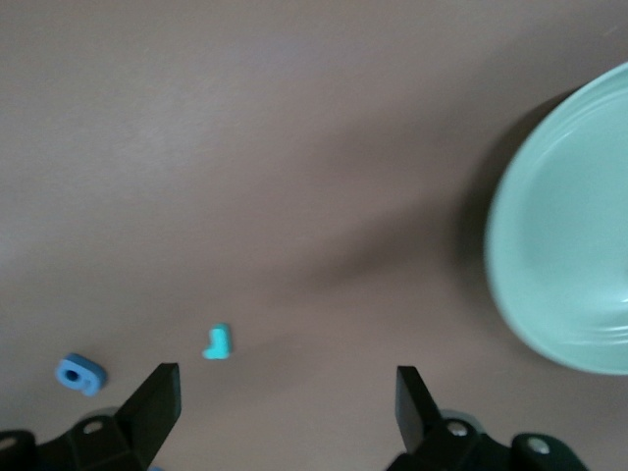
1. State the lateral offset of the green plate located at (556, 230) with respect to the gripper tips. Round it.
17 centimeters right
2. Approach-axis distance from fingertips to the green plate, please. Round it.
8 centimeters
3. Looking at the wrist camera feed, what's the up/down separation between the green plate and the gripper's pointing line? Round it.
5 centimeters up
